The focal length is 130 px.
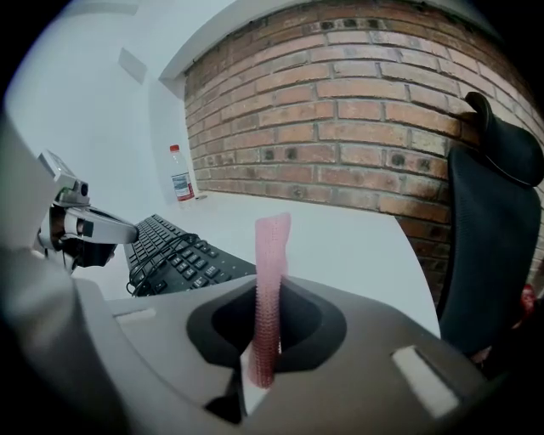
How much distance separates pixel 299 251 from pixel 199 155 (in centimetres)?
66.7

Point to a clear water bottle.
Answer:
(180, 177)

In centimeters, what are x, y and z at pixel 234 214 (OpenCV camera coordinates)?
(-10.8, 0.4, 35.4)

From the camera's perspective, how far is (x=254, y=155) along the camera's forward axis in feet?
1.409

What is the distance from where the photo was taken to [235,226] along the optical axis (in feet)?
0.966

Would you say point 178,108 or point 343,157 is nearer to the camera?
point 343,157

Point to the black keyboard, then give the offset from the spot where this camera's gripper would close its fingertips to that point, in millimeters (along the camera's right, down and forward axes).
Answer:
[173,247], offset (-157, 5, 73)

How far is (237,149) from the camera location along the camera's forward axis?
1.489ft

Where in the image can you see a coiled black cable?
(156, 262)

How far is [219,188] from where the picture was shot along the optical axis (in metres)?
0.588

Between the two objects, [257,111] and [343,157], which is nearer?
[343,157]

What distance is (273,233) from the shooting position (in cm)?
9.5

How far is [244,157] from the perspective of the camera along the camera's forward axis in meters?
0.453

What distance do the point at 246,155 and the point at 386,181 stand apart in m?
0.451

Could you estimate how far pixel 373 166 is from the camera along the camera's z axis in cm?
26.8

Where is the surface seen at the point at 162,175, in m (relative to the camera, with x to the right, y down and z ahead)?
(-0.565, -0.194, 0.530)

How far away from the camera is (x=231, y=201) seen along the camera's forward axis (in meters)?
0.456

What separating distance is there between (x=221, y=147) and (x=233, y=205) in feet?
0.894

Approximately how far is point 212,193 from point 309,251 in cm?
55.0

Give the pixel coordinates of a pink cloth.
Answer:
(269, 273)

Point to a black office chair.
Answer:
[498,229]

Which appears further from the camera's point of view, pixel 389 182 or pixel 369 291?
pixel 389 182
